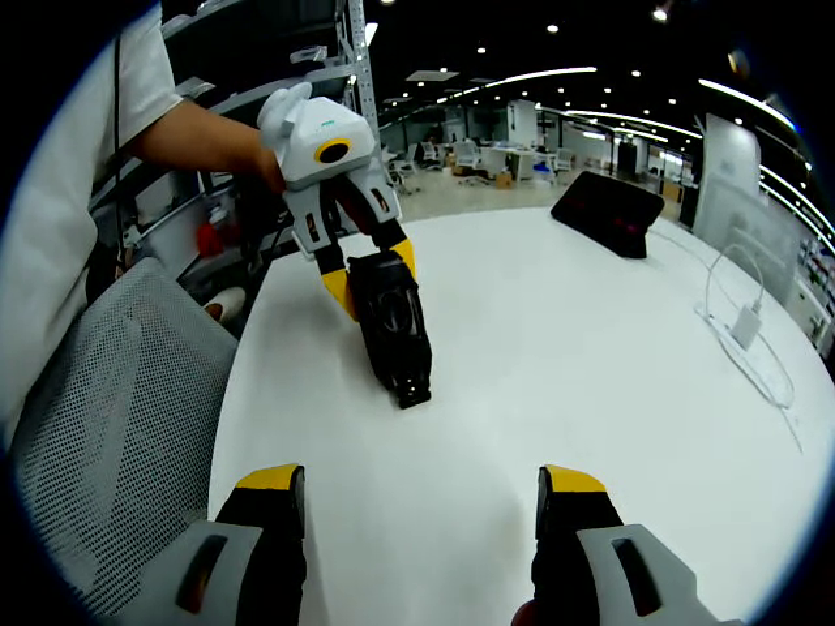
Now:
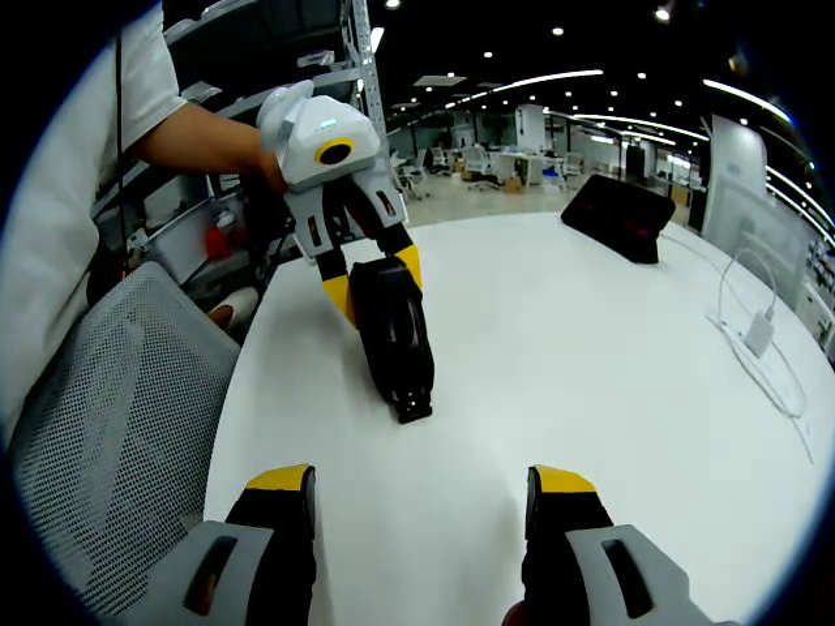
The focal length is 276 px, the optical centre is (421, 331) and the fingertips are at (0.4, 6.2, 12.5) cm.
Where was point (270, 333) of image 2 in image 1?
[267, 326]
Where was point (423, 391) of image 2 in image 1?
[422, 377]
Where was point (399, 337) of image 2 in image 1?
[400, 326]
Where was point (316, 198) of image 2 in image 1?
[313, 196]
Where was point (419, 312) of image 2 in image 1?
[417, 303]
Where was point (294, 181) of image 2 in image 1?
[293, 180]
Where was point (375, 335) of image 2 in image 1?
[374, 326]
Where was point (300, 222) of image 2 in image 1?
[299, 219]
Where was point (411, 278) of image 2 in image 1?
[408, 271]
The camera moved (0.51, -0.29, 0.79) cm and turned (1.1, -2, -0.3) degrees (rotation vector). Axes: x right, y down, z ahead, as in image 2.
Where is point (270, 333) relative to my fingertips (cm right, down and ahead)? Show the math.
In image 1: (267, 326)
Lens distortion: too large to triangulate
Estimated depth ≈ 28.9 cm
Right of the camera ≈ -17.7 cm
Down from the camera ≈ 0.1 cm
From the fingertips = (right, down, depth) - fingertips = (-17.7, 0.1, 28.9) - (0.4, 6.2, 12.5) = (-18.1, -6.1, 16.4) cm
Between the fingers? no
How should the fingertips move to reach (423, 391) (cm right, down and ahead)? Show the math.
In image 1: (422, 377)
Lens distortion: small
Without the rotation = (422, 377) rotated by (-1.1, 2, 0.3) degrees = (431, 383)
Disparity in x = 431 - 423 = 8 px, too small to triangulate
Estimated depth ≈ 18.3 cm
Right of the camera = (x - centre x) * depth / focal length = (423 - 421) * 18.3 / 276 = 0.1 cm
Down from the camera = (y - centre y) * depth / focal length = (391 - 331) * 18.3 / 276 = 4.0 cm
From the fingertips = (right, down, depth) - fingertips = (0.1, 4.0, 18.3) - (0.4, 6.2, 12.5) = (-0.3, -2.2, 5.8) cm
Between the fingers? no
